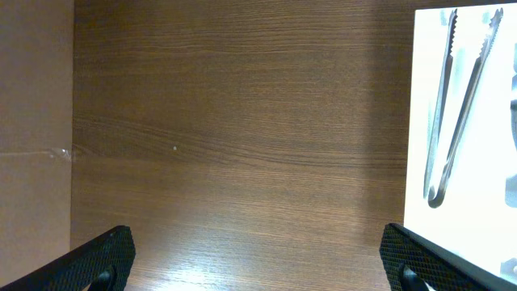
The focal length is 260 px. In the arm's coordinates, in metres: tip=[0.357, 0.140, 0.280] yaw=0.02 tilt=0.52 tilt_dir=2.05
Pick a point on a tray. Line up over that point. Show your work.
Tray: pixel (443, 228)
Spot straight below the gripper: (308, 170)
Error right in the picture ≈ 0.174 m
Error up in the picture ≈ -0.069 m
Picture right, in the arm's axes = (cos(yaw), sin(yaw)) = (cos(0.02), sin(0.02)) = (1.000, 0.020)
Picture up, in the arm's axes = (-sin(yaw), cos(yaw)) = (-0.020, 1.000)
Move = error right × picture right + error up × picture up = 0.174 × (1.000, 0.020) + (-0.069) × (-0.020, 1.000) = (0.175, -0.066) m
New position = tip + move = (0.357, 0.140) + (0.175, -0.066) = (0.532, 0.074) m
Length of the move = √(0.175² + (-0.066)²) = 0.187 m
Lined up before moving (within 0.02 m)? 0.187 ≥ 0.02, so no
